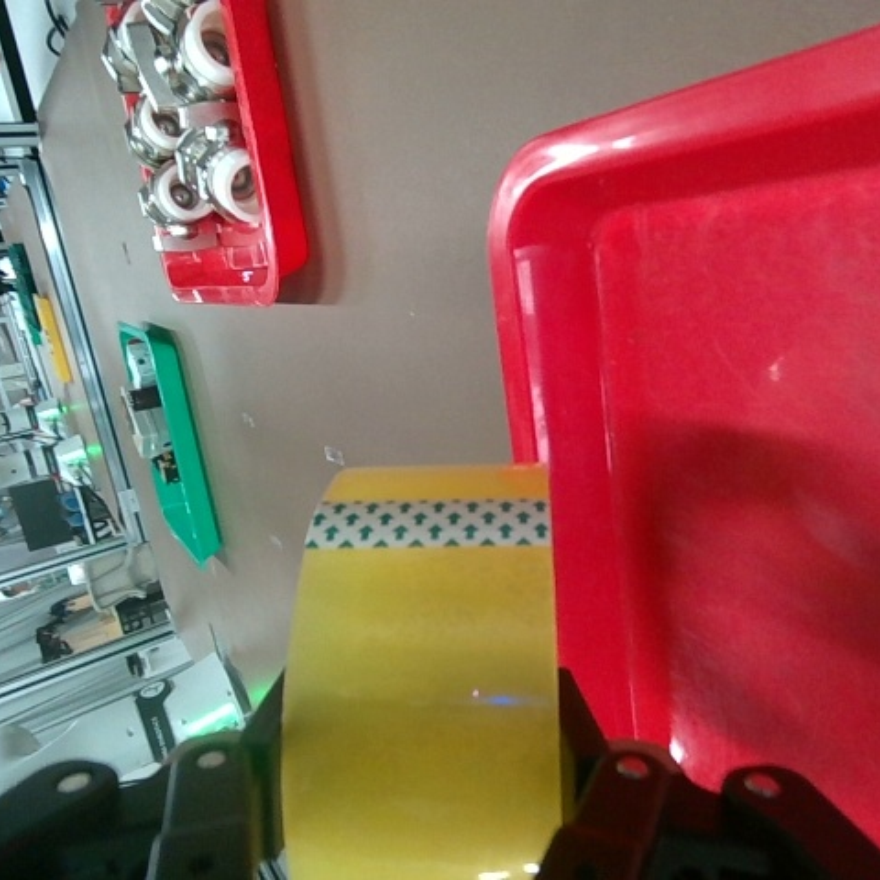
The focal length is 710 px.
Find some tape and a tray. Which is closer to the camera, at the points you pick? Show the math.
Tape: pixel (428, 660), depth ≈ 11.2 cm
Tray: pixel (772, 367), depth ≈ 20.2 cm
Depths: 11.2 < 20.2
Closer: tape
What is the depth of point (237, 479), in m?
0.790
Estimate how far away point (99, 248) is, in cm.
118.0
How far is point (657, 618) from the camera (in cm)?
27.1
